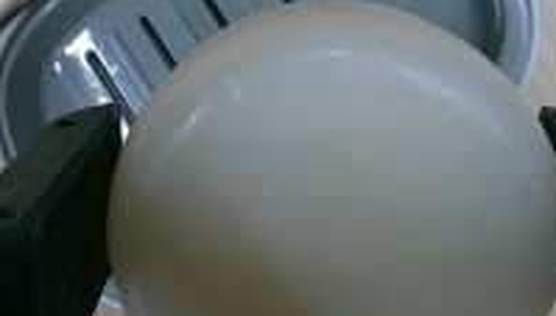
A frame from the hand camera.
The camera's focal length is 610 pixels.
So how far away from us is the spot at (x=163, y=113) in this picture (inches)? Measured from the camera, the spot at (x=163, y=113) is 3.1 inches away.
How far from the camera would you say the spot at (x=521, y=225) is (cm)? Measured from the camera, the spot at (x=521, y=225) is 8.0 centimeters away.
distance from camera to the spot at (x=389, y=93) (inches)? The spot at (x=389, y=93) appears at a camera distance of 2.9 inches.
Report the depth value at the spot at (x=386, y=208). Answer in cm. Measured from the camera, the spot at (x=386, y=208) is 7.8 centimeters away.
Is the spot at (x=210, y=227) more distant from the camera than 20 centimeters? no
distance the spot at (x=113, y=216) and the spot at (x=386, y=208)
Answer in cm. The spot at (x=113, y=216) and the spot at (x=386, y=208) are 3.7 centimeters apart.
